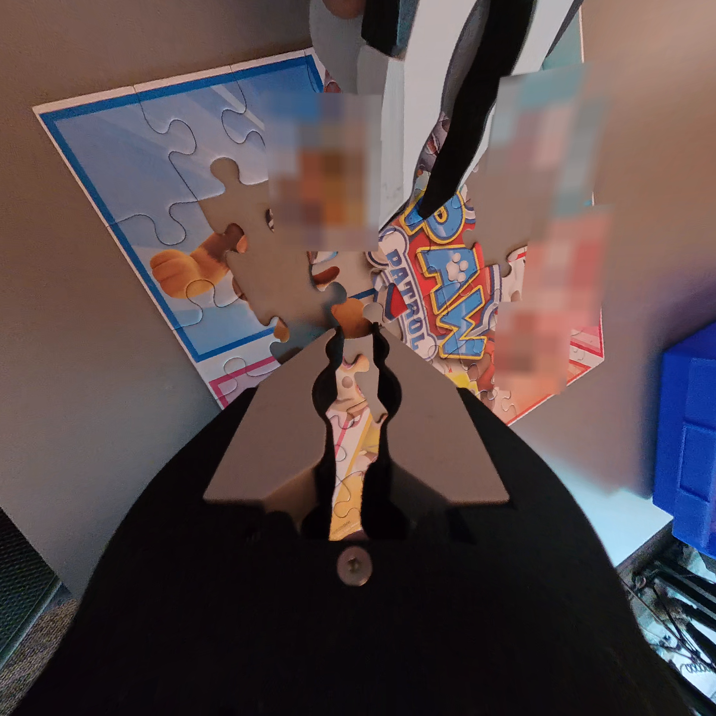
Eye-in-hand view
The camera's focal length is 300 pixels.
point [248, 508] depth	6.2 cm.
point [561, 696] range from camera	3.8 cm.
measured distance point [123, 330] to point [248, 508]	10.2 cm.
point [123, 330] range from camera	12.1 cm.
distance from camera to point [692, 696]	182.8 cm.
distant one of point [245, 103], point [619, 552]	Point [619, 552].
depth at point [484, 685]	3.8 cm.
